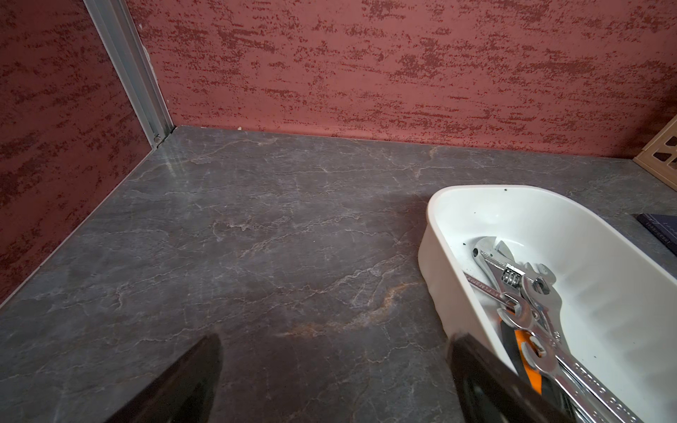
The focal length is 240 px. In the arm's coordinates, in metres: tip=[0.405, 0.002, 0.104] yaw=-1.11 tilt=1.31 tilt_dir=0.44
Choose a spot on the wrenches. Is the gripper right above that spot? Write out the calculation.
Wrenches: at (524, 306)
Spot straight below the gripper: (323, 404)
Gap right in the image ~ 0.166 m
Gap up in the image ~ 0.060 m
Image right, in the arm's axes = (cos(yaw), sin(yaw)) = (cos(-1.11), sin(-1.11)) = (0.445, -0.896)
Image up, in the arm's axes = (-sin(yaw), cos(yaw)) = (0.896, 0.445)
Move = gap right * image right + gap up * image up = 0.166 * (0.445, -0.896) + 0.060 * (0.896, 0.445) = (0.128, -0.122) m
Target = tip + move = (0.405, 0.002) + (0.128, -0.122) = (0.533, -0.120) m
Distance to move = sqrt(0.128**2 + (-0.122)**2) = 0.177 m
Lined up (within 0.02 m)? 0.177 >= 0.02, so no
